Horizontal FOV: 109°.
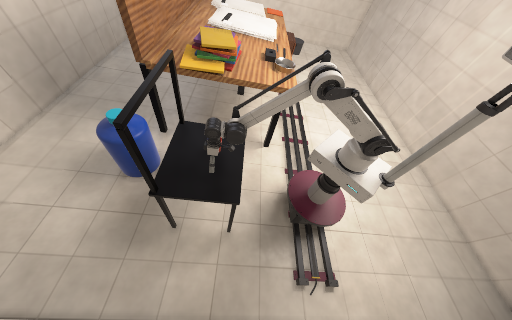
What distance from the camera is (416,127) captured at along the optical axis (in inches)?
93.52

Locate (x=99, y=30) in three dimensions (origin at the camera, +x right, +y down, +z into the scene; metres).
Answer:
(-1.971, -1.631, 2.308)

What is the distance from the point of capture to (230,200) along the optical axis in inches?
37.31

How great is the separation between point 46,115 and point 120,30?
69.01 inches

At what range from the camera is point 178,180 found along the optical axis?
962 millimetres

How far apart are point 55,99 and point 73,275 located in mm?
1797

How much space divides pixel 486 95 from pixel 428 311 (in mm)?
1993

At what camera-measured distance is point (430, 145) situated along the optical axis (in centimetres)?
78.3

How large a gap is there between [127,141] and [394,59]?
3.760 m

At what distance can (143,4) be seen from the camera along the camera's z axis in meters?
1.161

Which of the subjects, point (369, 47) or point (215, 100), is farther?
point (369, 47)

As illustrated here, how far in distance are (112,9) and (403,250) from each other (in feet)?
14.298

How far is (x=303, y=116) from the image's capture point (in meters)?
2.465

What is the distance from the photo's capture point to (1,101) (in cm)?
145.0

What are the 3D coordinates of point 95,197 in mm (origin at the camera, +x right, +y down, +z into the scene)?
(-1208, 282, 1379)

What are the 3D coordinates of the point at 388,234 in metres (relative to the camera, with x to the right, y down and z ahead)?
(1.184, 0.666, 1.638)

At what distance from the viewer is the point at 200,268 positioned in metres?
1.231

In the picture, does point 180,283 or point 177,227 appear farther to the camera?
point 177,227

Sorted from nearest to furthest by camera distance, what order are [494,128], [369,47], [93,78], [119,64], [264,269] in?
1. [264,269]
2. [494,128]
3. [93,78]
4. [119,64]
5. [369,47]

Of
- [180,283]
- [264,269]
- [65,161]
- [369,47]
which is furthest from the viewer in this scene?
[369,47]

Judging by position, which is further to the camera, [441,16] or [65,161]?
[441,16]

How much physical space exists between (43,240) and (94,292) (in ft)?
1.638

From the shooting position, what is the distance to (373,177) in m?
1.001
